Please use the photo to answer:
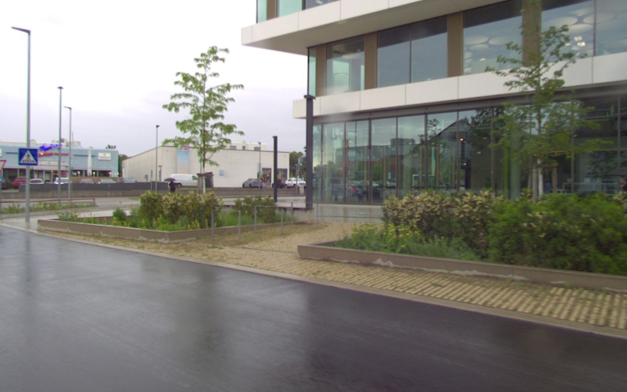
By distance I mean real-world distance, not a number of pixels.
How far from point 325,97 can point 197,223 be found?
15.2 meters

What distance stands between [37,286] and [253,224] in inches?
458

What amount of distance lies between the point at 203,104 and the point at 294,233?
6.63 metres

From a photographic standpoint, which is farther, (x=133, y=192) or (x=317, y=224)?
(x=133, y=192)

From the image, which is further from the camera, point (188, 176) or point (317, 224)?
point (188, 176)

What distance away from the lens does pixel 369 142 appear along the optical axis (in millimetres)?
25381

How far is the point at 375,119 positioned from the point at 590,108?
1579 centimetres

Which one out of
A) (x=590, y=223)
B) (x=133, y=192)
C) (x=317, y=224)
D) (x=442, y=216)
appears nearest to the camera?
(x=590, y=223)

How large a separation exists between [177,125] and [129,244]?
23.2 ft

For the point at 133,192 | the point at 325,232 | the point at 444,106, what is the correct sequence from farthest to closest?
1. the point at 133,192
2. the point at 444,106
3. the point at 325,232

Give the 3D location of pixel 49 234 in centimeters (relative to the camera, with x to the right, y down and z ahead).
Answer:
(-858, 121, 1471)

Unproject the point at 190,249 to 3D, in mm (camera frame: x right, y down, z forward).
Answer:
(-2780, 1180, 10343)

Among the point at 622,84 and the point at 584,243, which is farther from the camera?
the point at 622,84

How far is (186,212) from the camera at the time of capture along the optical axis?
14.1 metres

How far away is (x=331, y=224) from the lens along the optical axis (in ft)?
50.9

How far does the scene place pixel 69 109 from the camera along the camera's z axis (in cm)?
3998

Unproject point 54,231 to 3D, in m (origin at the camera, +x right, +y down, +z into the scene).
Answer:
(-8.63, 1.15, 15.07)

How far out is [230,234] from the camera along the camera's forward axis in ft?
43.6

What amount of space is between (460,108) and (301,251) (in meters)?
16.1

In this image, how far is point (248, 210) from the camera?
1602 centimetres

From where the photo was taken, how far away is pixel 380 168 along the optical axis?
57747 millimetres

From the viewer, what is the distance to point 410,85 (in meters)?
23.3

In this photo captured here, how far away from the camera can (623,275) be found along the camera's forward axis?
20.8ft
